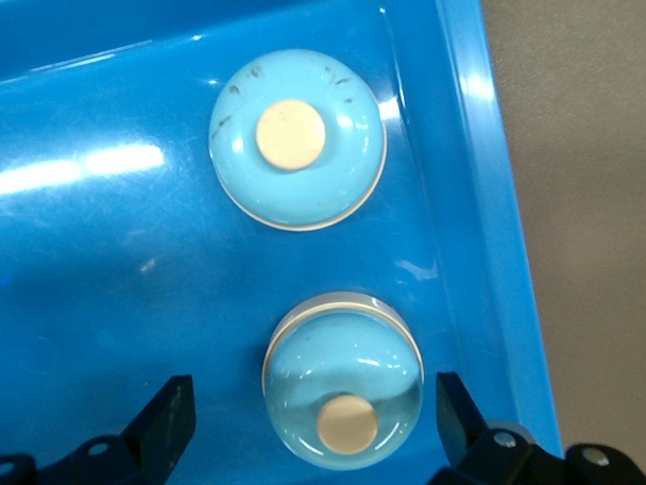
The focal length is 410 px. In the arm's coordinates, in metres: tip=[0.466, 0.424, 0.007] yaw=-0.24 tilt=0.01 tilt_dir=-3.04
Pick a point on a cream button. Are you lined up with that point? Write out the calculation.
Cream button: pixel (347, 425)
Going straight down, the gripper lands at: (315, 381)
Offset right in the picture ≈ 0.013 m
Offset up in the picture ≈ -0.001 m
Picture right, in the arm's axes = (cos(yaw), sin(yaw)) = (cos(-0.24), sin(-0.24)) = (0.971, -0.238)
Picture up, in the arm's axes = (-sin(yaw), cos(yaw)) = (0.238, 0.971)
Move = offset right * picture right + offset up * picture up = 0.013 * (0.971, -0.238) + (-0.001) * (0.238, 0.971) = (0.012, -0.004) m
Goal = tip + move = (0.466, 0.424) + (0.012, -0.004) = (0.478, 0.420) m
Distance to move = sqrt(0.012^2 + (-0.004)^2) = 0.013 m
Lined up (within 0.02 m)? 0.013 < 0.02, so yes
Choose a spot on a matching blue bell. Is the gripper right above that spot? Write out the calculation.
Matching blue bell: pixel (298, 138)
Going straight down, the gripper lands at: (315, 381)
Offset right in the picture ≈ -0.001 m
Offset up in the picture ≈ 0.091 m
Picture right, in the arm's axes = (cos(yaw), sin(yaw)) = (cos(-0.24), sin(-0.24)) = (0.971, -0.238)
Picture up, in the arm's axes = (-sin(yaw), cos(yaw)) = (0.238, 0.971)
Move = offset right * picture right + offset up * picture up = -0.001 * (0.971, -0.238) + 0.091 * (0.238, 0.971) = (0.021, 0.089) m
Goal = tip + move = (0.466, 0.424) + (0.021, 0.089) = (0.487, 0.513) m
Distance to move = sqrt(0.021^2 + 0.089^2) = 0.091 m
Lined up (within 0.02 m)? 0.091 >= 0.02, so no
